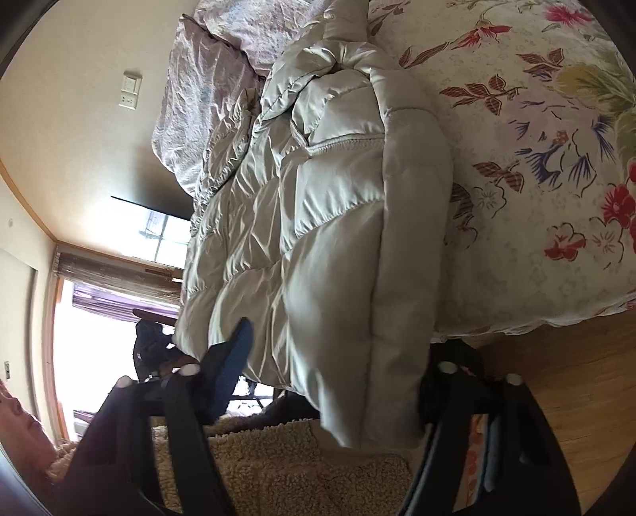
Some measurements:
Which one's further back, the surface at (145, 252) or the surface at (395, 125)?
Answer: The surface at (145, 252).
Which one's further back, the surface at (260, 320) or the surface at (317, 342)?
Answer: The surface at (260, 320).
Give me the depth of the surface at (333, 376). Measure in centimetres.
Answer: 8.2 centimeters.
